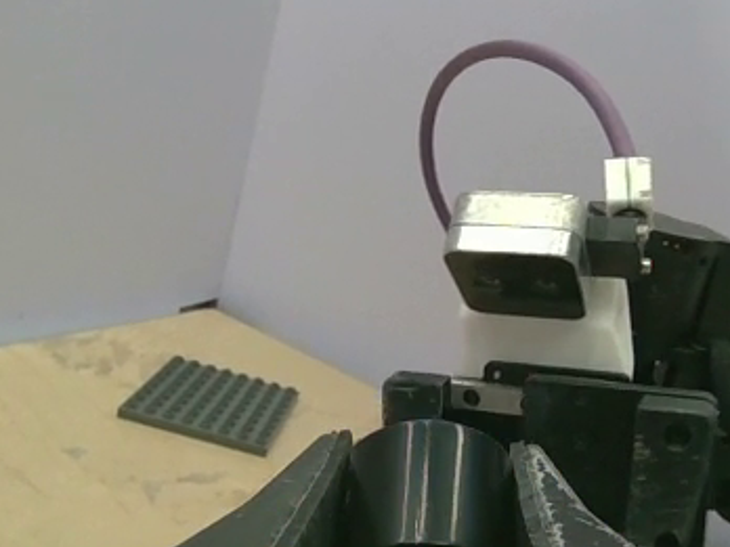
How much distance separates the camera from point (x=399, y=133) (cm)? Format: JSON
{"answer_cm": 88.4}
What's nearer the camera in this picture, point (x=34, y=443) or point (x=124, y=55)? Format: JSON
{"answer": "point (x=34, y=443)"}
Would you say point (x=112, y=487) or point (x=233, y=327) is farther from the camera? Format: JSON
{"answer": "point (x=233, y=327)"}
Could you estimate how far point (x=219, y=447) is from the camera (cm)? Format: JSON
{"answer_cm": 68.9}
How far is point (x=466, y=110) from where the picture was taken (cm)? Format: JSON
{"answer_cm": 83.9}
